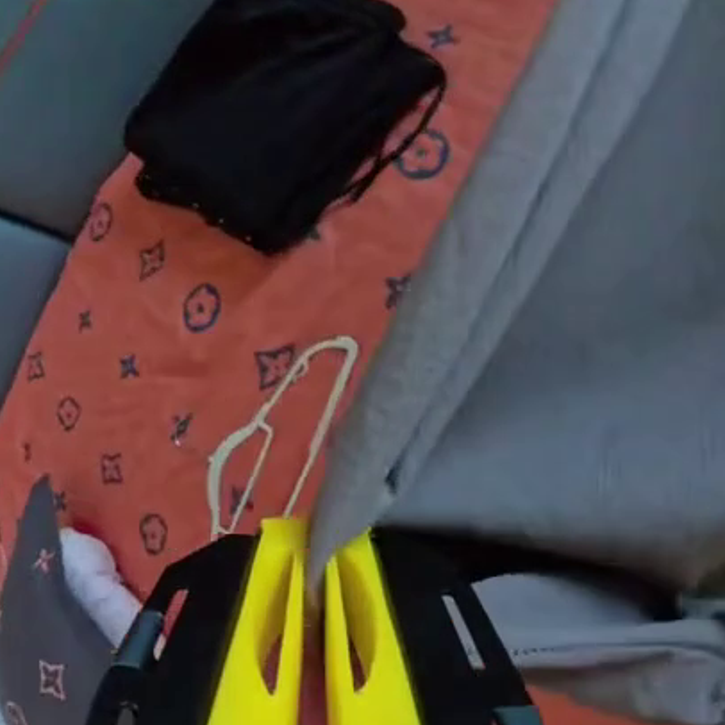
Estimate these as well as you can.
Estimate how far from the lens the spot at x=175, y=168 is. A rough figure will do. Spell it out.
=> seventy-five centimetres
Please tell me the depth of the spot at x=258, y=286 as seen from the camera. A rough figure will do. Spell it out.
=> seventy-seven centimetres
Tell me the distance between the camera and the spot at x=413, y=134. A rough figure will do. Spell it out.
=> seventy-two centimetres
